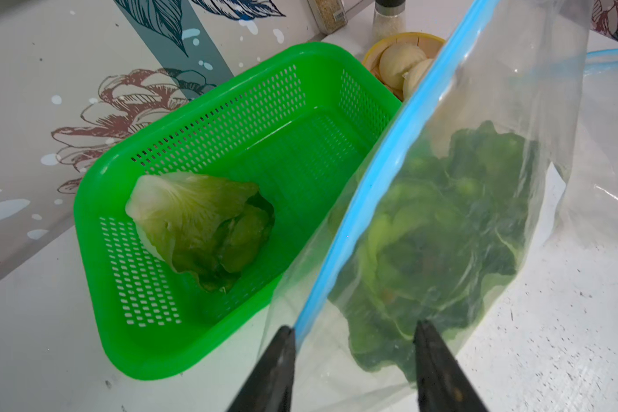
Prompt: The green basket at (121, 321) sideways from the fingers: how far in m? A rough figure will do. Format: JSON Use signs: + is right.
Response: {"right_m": -0.22}

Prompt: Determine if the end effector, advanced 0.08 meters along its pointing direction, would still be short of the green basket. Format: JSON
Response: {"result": true}

